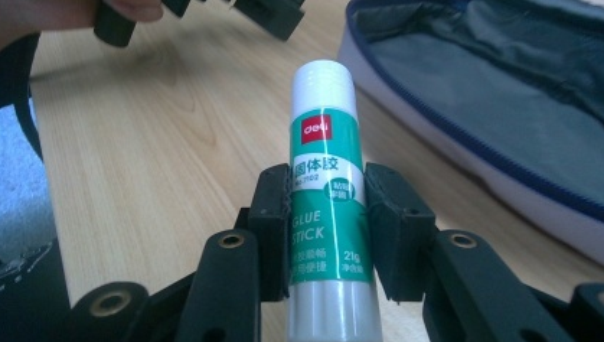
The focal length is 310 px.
Q: Give the depth of the point at x=325, y=22 relative to the camera. Give it in mm.
A: 291
Q: Estimate depth: the point at x=381, y=121. Give it in mm.
A: 207
Q: Checking: how far is the point at x=201, y=87 from my camera right now (mm)?
A: 241
Q: Range to the point at x=557, y=205 (mm)?
A: 126
Q: Estimate the distance between the camera and the point at x=329, y=155. Give it in mm.
A: 95
